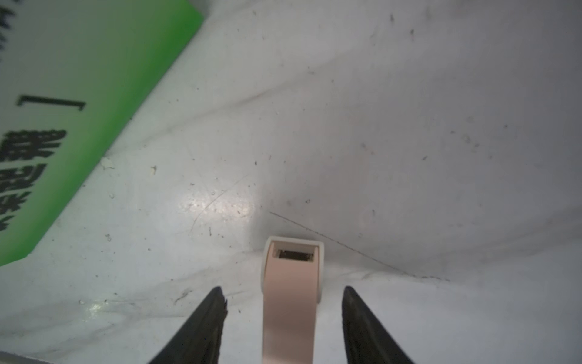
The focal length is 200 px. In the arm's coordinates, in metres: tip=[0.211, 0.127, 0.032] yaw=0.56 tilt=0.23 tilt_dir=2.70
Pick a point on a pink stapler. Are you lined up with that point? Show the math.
Pink stapler: at (288, 299)
Where the gripper would land: (284, 297)
Error right in the picture ≈ 0.003 m
Error up in the picture ≈ 0.005 m
Picture right, in the arm's axes = (cos(yaw), sin(yaw)) = (cos(0.56), sin(0.56)) = (0.847, 0.531)
Picture up, in the arm's axes = (-sin(yaw), cos(yaw)) = (-0.531, 0.847)
Move = error right × picture right + error up × picture up = 0.003 × (0.847, 0.531) + 0.005 × (-0.531, 0.847) = (0.000, 0.006) m
New position = tip + move = (0.211, 0.127) + (0.000, 0.006) = (0.211, 0.133) m
Distance to move = √(0.000² + 0.006²) = 0.006 m
Lined up (within 0.02 m)? 0.006 < 0.02, so yes
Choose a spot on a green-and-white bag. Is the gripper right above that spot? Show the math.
Green-and-white bag: at (94, 79)
Where the gripper would land: (284, 297)
Error right in the picture ≈ -0.067 m
Error up in the picture ≈ 0.088 m
Picture right, in the arm's axes = (cos(yaw), sin(yaw)) = (cos(0.56), sin(0.56)) = (0.847, 0.531)
Picture up, in the arm's axes = (-sin(yaw), cos(yaw)) = (-0.531, 0.847)
Move = error right × picture right + error up × picture up = -0.067 × (0.847, 0.531) + 0.088 × (-0.531, 0.847) = (-0.103, 0.039) m
New position = tip + move = (0.211, 0.127) + (-0.103, 0.039) = (0.108, 0.166) m
Distance to move = √((-0.103)² + 0.039²) = 0.110 m
Lined up (within 0.02 m)? 0.110 ≥ 0.02, so no
